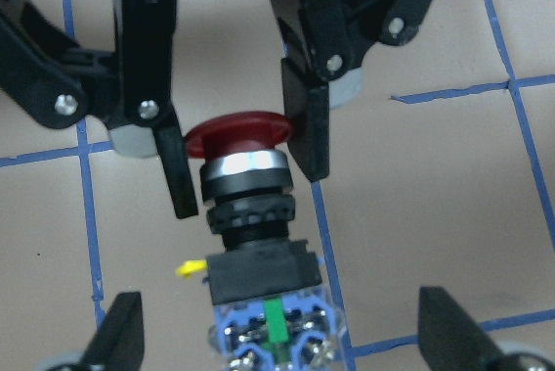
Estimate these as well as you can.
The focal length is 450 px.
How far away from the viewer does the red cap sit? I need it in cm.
Approximately 14.0 centimetres.
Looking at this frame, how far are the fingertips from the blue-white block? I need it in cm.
About 3.5 centimetres from the blue-white block.
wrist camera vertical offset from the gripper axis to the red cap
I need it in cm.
Moving 6.1 centimetres up aligns it.
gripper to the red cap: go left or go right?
The answer is left.
